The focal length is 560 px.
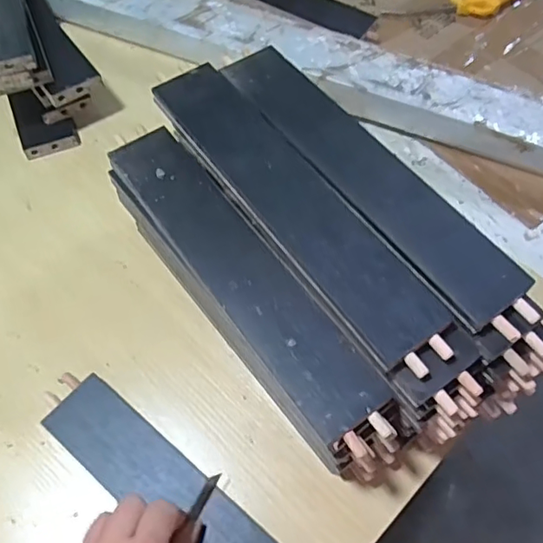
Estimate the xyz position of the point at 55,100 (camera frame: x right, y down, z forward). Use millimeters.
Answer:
(-217, -172, 567)

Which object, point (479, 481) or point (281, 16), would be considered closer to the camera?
point (281, 16)

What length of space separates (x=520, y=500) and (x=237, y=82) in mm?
1173

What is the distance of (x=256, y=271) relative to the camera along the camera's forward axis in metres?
0.40

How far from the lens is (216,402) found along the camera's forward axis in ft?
1.53

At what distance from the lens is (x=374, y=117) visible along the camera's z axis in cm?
62.3

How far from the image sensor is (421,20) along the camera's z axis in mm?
720

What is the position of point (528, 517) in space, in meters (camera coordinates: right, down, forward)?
(0.558, 0.534, 1.222)

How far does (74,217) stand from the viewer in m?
0.56

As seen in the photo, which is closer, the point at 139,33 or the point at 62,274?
the point at 62,274

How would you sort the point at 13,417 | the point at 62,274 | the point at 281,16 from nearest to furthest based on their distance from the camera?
the point at 13,417
the point at 62,274
the point at 281,16

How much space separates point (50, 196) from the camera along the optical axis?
22.39 inches

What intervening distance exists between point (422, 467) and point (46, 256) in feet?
1.26

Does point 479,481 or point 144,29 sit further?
point 479,481

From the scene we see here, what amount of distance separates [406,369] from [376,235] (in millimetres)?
91

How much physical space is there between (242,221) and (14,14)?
340mm

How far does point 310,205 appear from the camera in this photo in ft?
1.28

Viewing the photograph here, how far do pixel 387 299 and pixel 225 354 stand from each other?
0.18 meters

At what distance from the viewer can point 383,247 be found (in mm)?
373

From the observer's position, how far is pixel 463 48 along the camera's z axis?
69.4cm

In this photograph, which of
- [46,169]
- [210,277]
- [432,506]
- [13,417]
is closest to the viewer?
[210,277]

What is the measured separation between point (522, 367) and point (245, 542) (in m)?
0.23

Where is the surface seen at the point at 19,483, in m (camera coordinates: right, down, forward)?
(-0.194, 0.163, 0.433)
